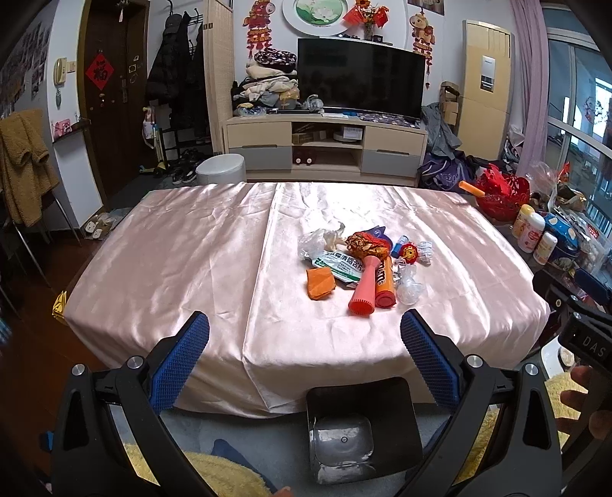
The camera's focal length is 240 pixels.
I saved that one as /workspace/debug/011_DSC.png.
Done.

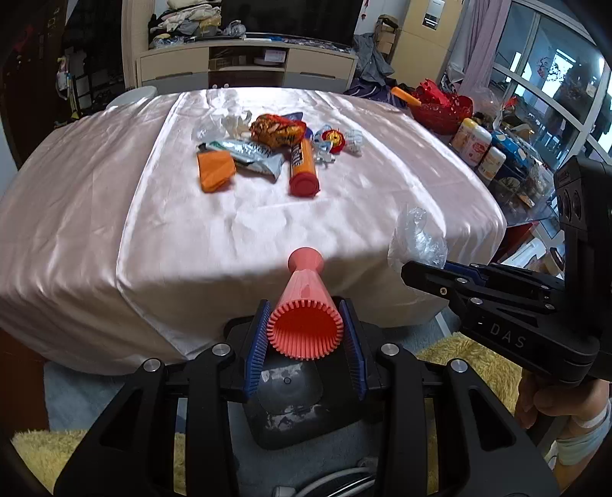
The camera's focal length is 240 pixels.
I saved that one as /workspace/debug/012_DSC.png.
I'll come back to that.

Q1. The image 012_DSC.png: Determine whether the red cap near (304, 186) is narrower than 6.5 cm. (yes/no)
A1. Yes.

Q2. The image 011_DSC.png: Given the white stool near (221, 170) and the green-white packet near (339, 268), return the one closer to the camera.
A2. The green-white packet.

